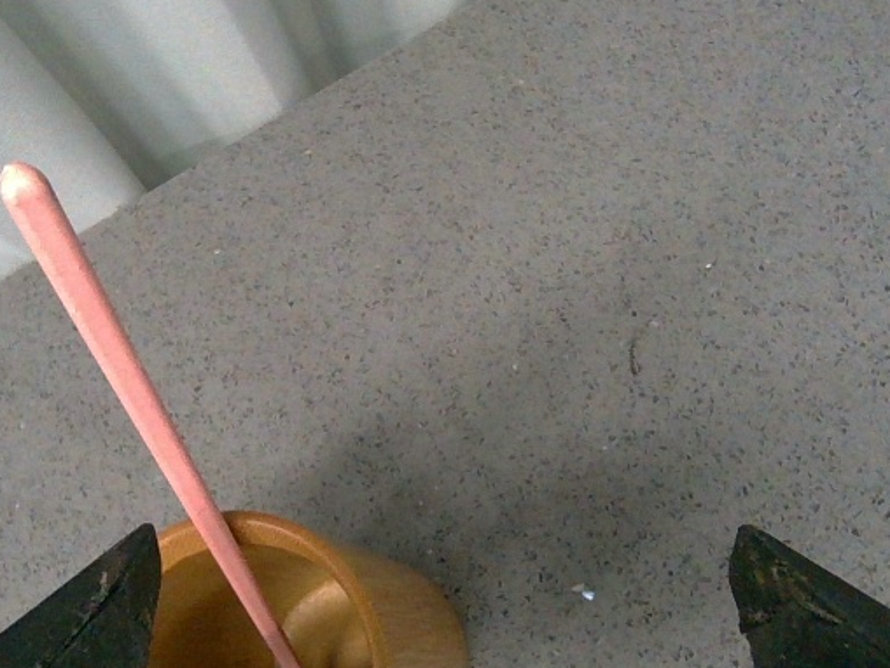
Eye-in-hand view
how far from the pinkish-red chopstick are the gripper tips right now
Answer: roughly 8 cm
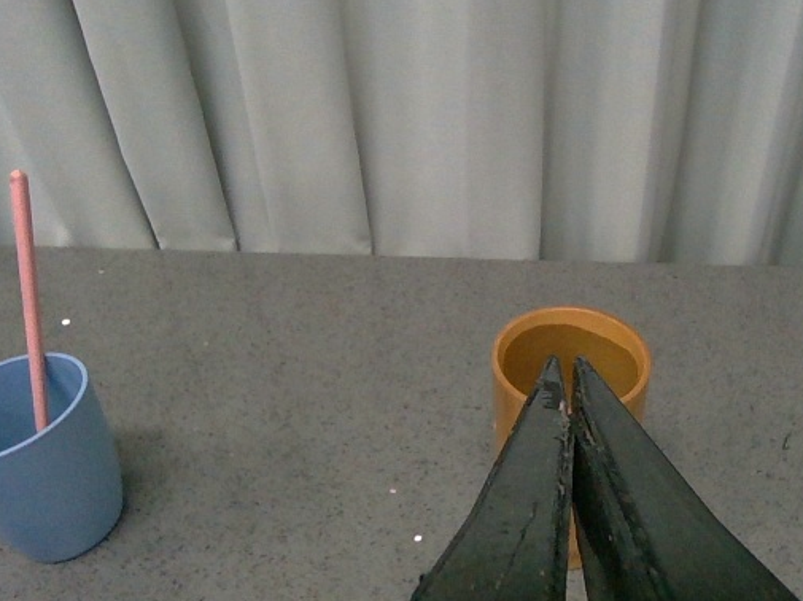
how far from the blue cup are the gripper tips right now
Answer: roughly 36 cm
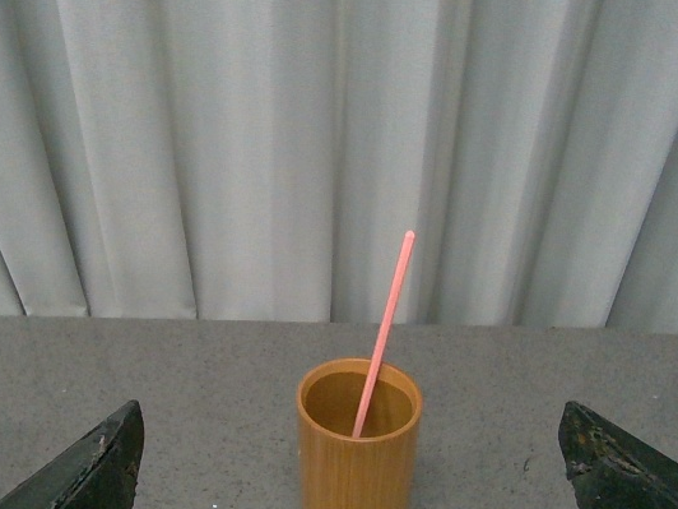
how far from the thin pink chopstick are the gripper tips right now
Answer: roughly 26 cm
